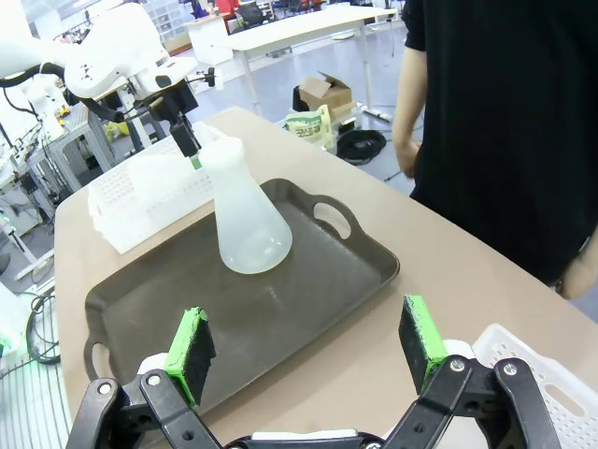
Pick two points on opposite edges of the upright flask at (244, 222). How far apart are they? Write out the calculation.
Real size: about 17.6 cm
Edges: (202, 148), (270, 269)
Size in the image = sqrt((270 - 202)^2 + (269 - 148)^2) = 139 px
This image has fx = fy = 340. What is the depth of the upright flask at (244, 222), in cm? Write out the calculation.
Distance from the camera = focal length * real size / size in the image = 340 * 17.6 / 139 = 43.1 cm
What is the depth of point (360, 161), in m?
2.111
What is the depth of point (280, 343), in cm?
38.0
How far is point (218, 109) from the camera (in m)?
3.249
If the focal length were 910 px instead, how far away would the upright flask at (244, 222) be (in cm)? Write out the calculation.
Distance from the camera = focal length * real size / size in the image = 910 * 17.6 / 139 = 115.2 cm
